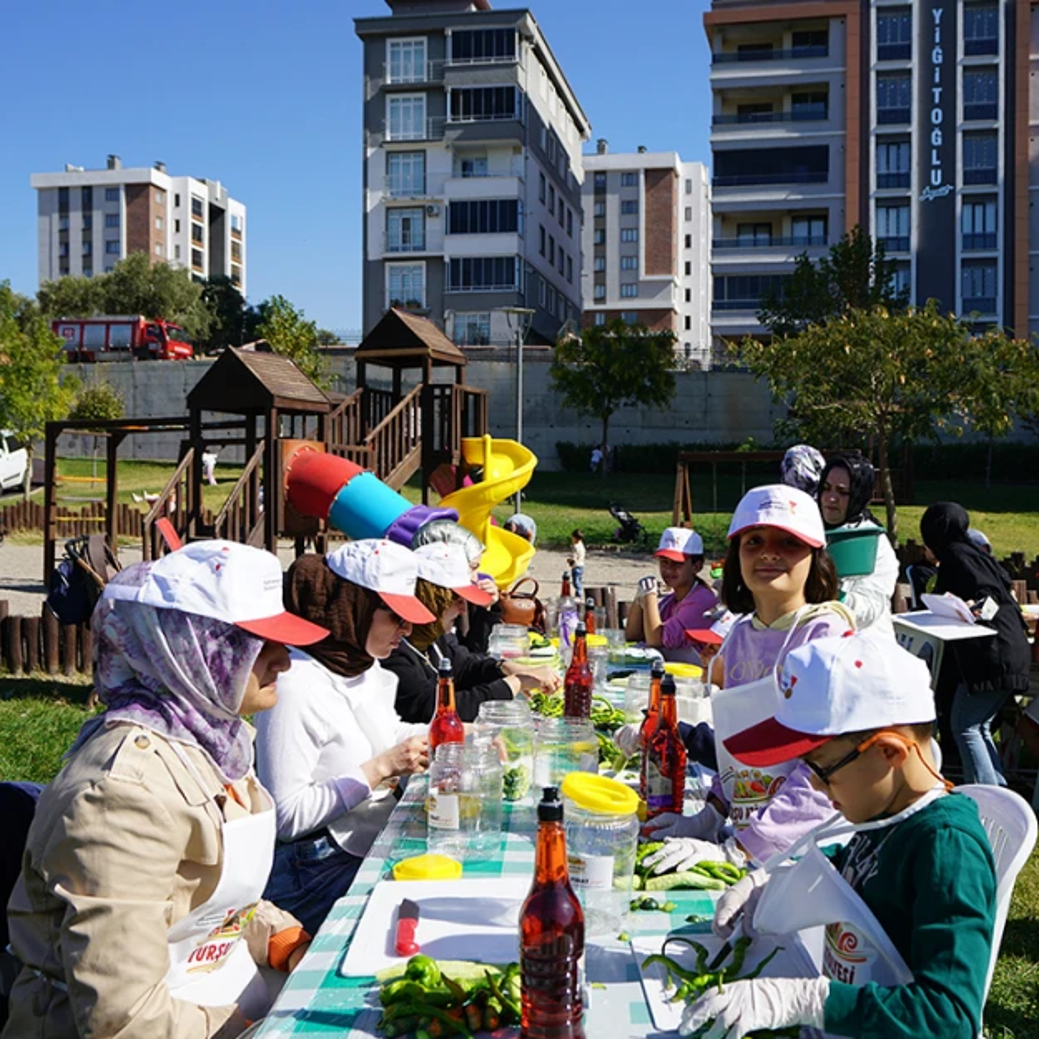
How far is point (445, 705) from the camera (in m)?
3.973
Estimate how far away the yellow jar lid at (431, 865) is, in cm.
310.3
